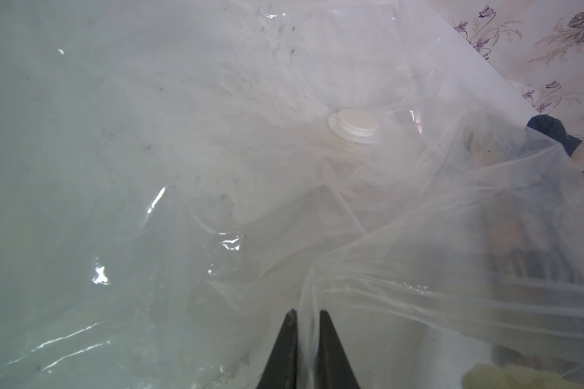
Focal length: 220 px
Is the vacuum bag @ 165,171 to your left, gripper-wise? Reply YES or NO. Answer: YES
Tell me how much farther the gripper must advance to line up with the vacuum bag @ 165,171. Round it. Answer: 8 centimeters forward.
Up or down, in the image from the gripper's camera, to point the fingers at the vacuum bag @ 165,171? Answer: Up.
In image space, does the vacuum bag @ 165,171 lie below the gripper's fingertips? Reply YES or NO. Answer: NO.
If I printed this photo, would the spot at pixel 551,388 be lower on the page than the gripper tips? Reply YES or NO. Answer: YES.
